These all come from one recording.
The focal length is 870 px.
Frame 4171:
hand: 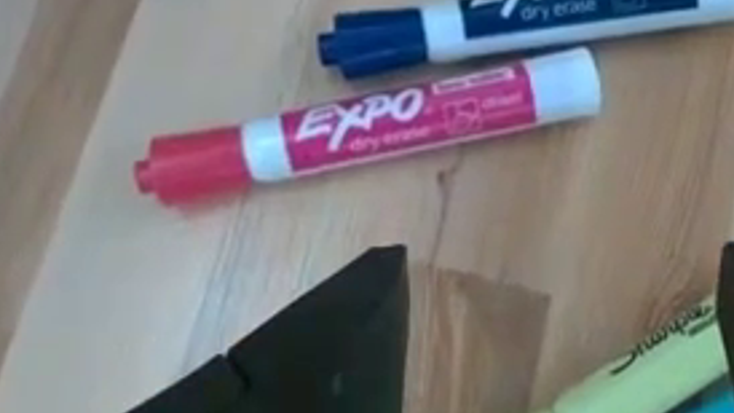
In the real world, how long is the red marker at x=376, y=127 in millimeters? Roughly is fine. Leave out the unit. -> 120
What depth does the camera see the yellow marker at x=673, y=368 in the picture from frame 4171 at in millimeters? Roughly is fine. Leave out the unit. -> 208
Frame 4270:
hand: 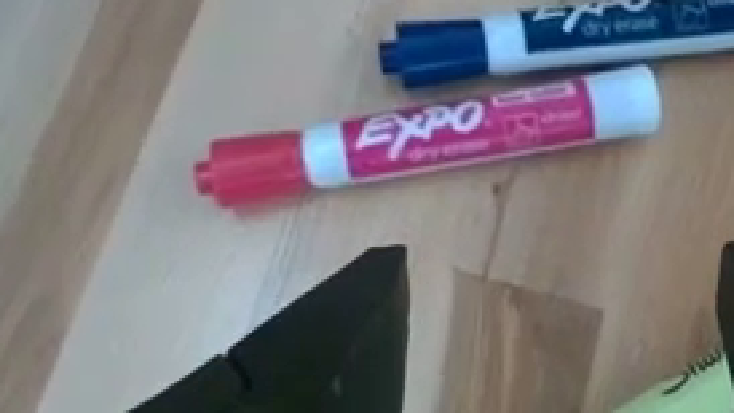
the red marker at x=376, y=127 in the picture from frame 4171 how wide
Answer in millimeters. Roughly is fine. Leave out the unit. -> 18
